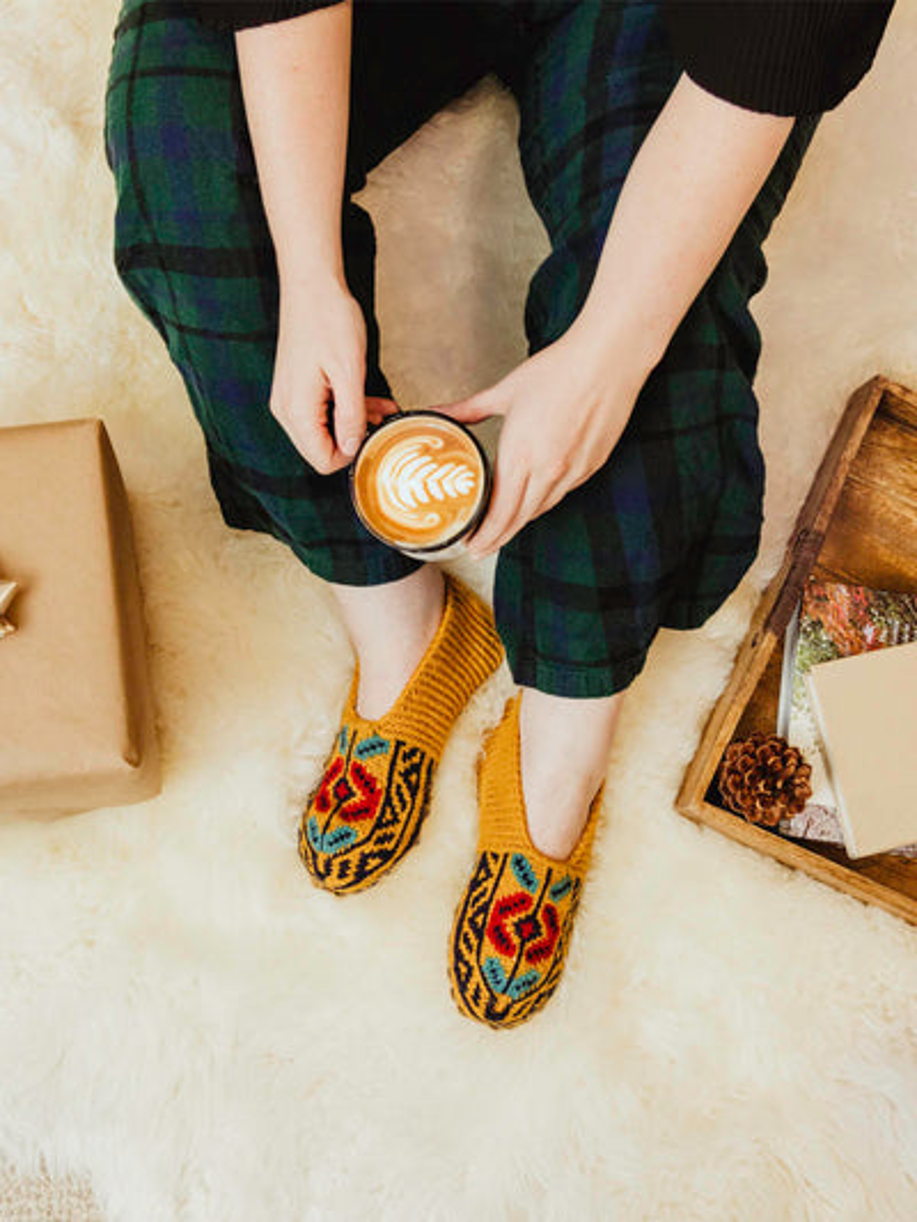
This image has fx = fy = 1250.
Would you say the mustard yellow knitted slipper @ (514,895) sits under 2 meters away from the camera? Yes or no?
Yes.
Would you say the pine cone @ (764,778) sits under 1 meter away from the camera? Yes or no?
Yes.
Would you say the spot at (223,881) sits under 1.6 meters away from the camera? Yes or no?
Yes.
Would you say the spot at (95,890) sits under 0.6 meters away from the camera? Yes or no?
No.
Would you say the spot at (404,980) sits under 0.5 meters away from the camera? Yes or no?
No.
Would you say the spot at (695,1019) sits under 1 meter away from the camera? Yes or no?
Yes.
